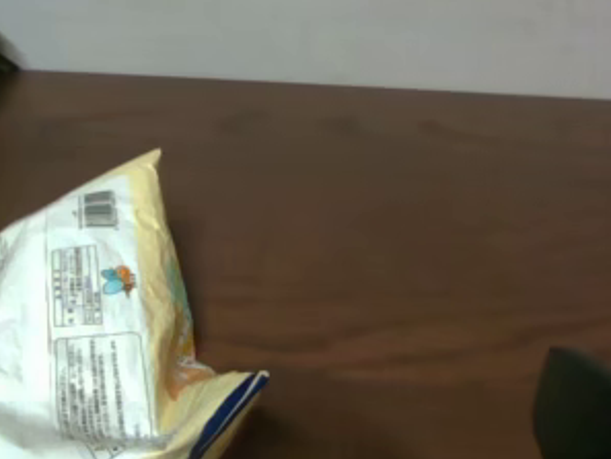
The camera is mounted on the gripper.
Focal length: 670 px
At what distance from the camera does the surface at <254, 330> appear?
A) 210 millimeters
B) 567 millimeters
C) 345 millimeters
C) 345 millimeters

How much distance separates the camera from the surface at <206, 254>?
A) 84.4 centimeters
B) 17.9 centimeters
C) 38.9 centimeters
C) 38.9 centimeters

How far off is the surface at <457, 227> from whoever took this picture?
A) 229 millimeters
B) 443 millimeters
B) 443 millimeters

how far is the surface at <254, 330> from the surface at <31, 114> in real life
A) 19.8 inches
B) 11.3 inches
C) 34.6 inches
B) 11.3 inches

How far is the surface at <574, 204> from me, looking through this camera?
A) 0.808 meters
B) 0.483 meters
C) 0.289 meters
B) 0.483 meters

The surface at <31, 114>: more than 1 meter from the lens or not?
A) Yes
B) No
B) No

